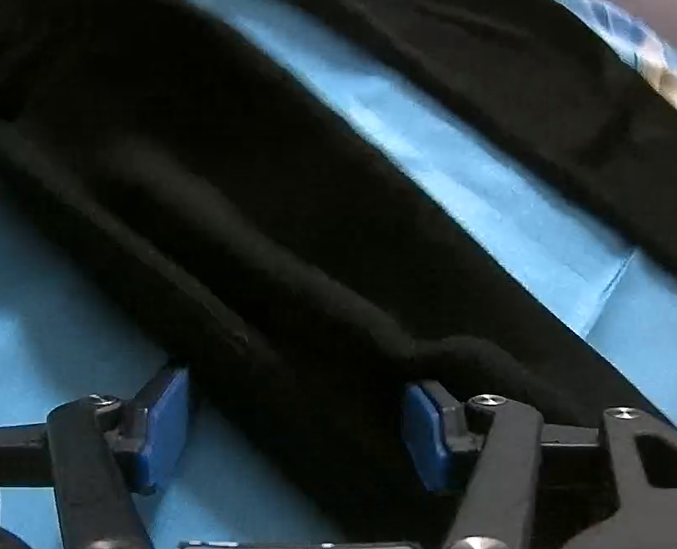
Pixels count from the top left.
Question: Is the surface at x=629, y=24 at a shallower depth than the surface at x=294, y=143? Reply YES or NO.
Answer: NO.

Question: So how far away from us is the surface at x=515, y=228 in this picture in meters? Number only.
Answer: 0.228

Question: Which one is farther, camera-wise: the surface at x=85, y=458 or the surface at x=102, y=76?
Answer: surface at x=102, y=76

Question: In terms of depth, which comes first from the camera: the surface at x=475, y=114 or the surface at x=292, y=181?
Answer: surface at x=292, y=181

